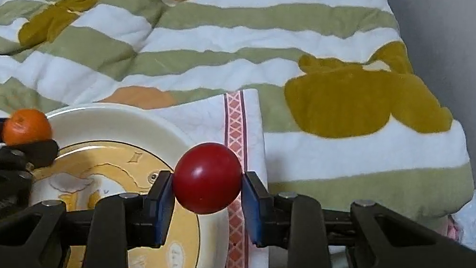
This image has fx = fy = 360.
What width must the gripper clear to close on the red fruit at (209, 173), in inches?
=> 1
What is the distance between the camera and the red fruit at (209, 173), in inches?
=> 5
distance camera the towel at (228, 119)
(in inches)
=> 12
